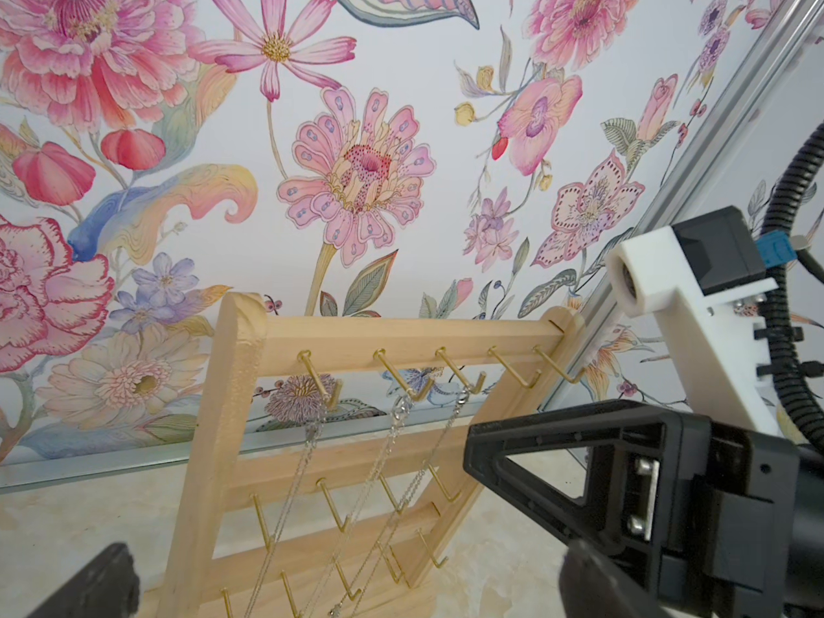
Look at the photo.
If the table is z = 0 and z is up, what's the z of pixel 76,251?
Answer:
0.188 meters
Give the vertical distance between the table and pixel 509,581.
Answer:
0.000 meters
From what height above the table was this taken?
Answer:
0.376 meters
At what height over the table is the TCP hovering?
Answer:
0.287 meters
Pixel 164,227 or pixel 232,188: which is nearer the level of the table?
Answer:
Pixel 164,227
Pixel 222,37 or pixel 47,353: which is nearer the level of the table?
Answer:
Pixel 47,353
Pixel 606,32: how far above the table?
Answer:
0.446 meters
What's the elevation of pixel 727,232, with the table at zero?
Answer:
0.361 meters
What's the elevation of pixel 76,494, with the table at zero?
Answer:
0.000 meters
